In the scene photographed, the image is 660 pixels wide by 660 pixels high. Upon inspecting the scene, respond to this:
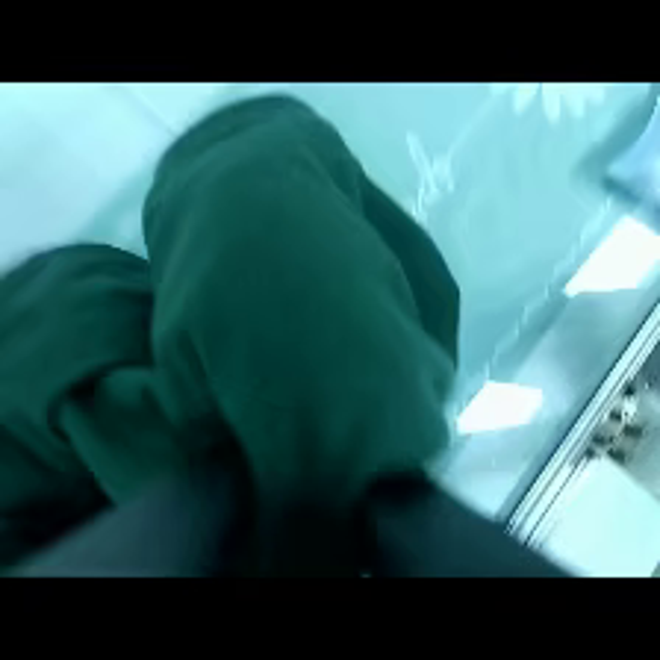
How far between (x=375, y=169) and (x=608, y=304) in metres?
0.19

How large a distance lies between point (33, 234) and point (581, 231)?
35.2 cm

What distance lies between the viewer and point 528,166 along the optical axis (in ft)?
1.56

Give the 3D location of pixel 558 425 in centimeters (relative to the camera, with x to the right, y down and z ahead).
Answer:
(16.8, 5.7, 47.4)

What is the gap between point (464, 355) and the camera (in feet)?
1.49

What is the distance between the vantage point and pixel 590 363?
48.4 centimetres

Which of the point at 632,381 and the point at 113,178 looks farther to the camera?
the point at 632,381

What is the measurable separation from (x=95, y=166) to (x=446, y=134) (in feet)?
0.73

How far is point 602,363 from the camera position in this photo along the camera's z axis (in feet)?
1.60

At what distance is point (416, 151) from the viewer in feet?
1.48

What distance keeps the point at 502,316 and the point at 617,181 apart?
13.7 centimetres

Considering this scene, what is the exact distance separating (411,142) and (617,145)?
6.35 inches

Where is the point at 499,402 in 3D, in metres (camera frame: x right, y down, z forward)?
(0.125, 0.040, 0.461)

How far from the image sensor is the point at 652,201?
0.50 metres

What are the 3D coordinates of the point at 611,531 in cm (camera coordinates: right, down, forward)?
(20.5, 12.9, 47.7)

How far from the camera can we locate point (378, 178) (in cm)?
44.2

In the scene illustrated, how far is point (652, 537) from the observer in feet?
1.60

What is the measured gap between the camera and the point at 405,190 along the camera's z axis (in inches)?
17.60

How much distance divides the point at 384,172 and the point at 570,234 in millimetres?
141
